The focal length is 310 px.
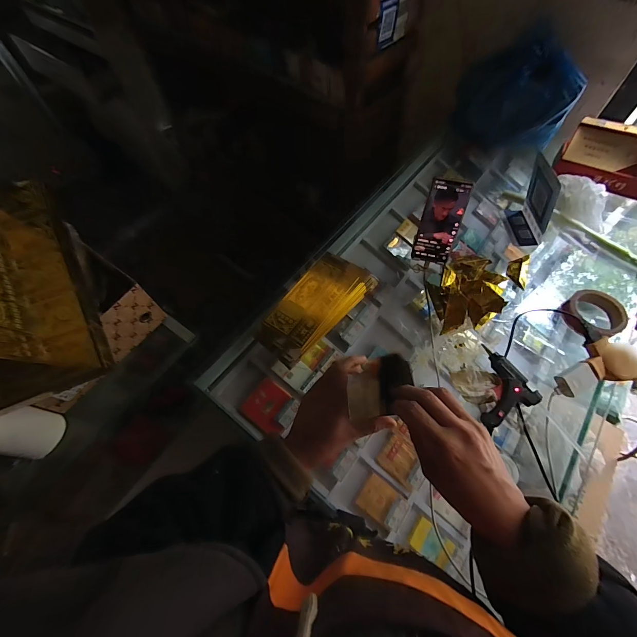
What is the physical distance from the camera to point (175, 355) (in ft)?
2.035

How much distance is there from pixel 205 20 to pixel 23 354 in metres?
1.425

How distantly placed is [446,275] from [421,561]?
0.489 m

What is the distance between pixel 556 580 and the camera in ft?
0.782

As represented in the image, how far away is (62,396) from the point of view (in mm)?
514

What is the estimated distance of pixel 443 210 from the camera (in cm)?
58.5

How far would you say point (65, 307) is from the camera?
1.375 ft

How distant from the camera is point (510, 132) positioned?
0.786 m

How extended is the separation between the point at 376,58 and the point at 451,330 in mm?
775

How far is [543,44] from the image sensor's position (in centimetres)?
70.7

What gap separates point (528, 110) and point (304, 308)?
751mm

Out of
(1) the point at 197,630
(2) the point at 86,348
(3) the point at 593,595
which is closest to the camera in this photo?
(1) the point at 197,630

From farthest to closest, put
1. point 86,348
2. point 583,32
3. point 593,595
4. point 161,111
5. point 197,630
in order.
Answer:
point 161,111
point 583,32
point 86,348
point 593,595
point 197,630

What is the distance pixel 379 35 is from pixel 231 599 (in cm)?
111.1

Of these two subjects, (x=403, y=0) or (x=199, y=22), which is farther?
(x=199, y=22)

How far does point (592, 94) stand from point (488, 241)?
1.525 ft

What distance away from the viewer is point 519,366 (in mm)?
768

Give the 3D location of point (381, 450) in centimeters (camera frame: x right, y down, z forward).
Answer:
(12.7, 26.8, 61.8)

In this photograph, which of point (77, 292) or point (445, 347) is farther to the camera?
point (445, 347)

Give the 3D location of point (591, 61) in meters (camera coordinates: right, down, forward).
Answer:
(0.684, -0.643, 0.764)

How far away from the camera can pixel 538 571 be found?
9.59 inches

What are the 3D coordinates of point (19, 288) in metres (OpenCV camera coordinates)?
(-0.402, -0.040, 0.409)
